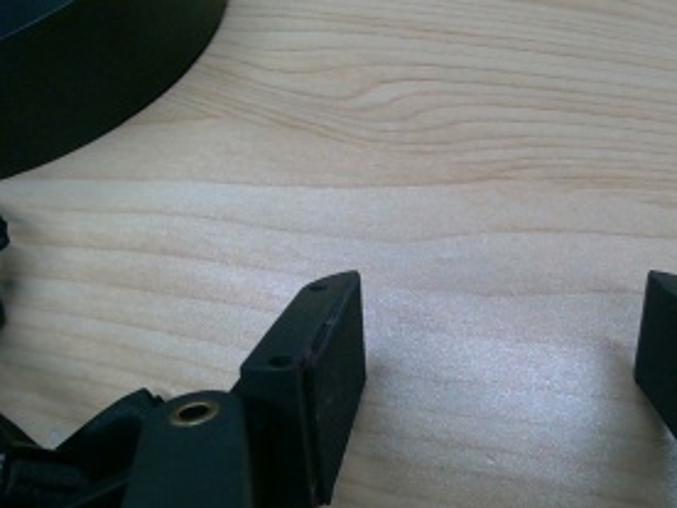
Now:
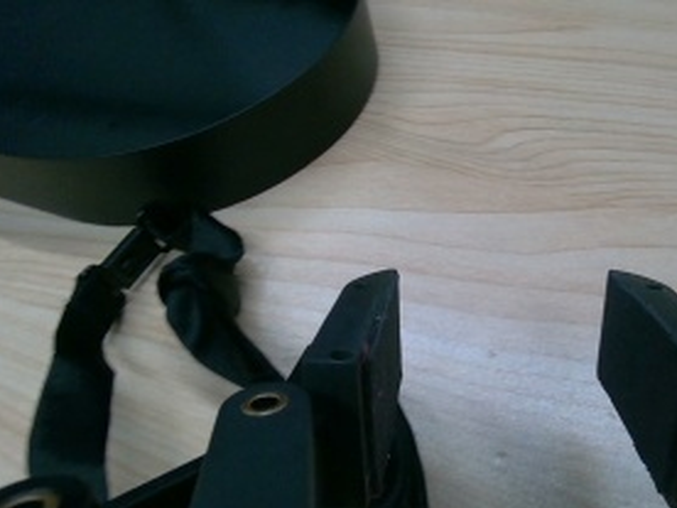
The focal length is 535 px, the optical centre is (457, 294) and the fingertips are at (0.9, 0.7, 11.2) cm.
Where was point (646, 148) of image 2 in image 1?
[551, 106]
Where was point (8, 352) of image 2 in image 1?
out of view
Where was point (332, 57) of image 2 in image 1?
out of view
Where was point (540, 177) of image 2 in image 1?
[420, 141]
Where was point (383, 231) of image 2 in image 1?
[213, 212]
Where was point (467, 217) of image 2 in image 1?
[324, 192]
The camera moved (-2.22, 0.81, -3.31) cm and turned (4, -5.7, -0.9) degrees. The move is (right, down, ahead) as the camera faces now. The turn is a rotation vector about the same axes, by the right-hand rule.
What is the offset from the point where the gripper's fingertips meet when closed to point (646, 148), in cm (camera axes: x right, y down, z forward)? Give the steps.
Match in image 1: (551, 106)
Lens distortion: small
Without the rotation = (551, 106) rotated by (-4, 5.7, 0.9) degrees = (607, 145)
Parallax in x = 607 - 646 = -39 px
Pixels from centre = 607 - 457 = 150 px
Depth = (focal length × move right - pixels from centre × move ahead) / parallax = (535 × (-2.22) - 150 × (-3.31)) / (-39) = (-1187.7 - (-496.5)) / (-39) = -691.2 / (-39) = 17.7 cm
Right of the camera = (x - centre x) × depth / focal length = (646 - 457) × 17.7 / 535 = 6.3 cm
Down from the camera = (y - centre y) × depth / focal length = (148 - 294) × 17.7 / 535 = -4.8 cm
From the fingertips = (right, down, depth) - fingertips = (6.3, -4.8, 17.7) - (0.9, 0.7, 11.2) = (5.4, -5.5, 6.5) cm
Between the fingers? no
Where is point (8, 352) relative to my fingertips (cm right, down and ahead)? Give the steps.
Match in image 1: out of view, so can't triangulate
Depth ≈ 15.4 cm
Right of the camera ≈ -13.1 cm
Down from the camera ≈ 1.7 cm
From the fingertips = (right, down, depth) - fingertips = (-13.1, 1.7, 15.4) - (0.9, 0.7, 11.2) = (-14.0, 1.0, 4.2) cm
Between the fingers? no
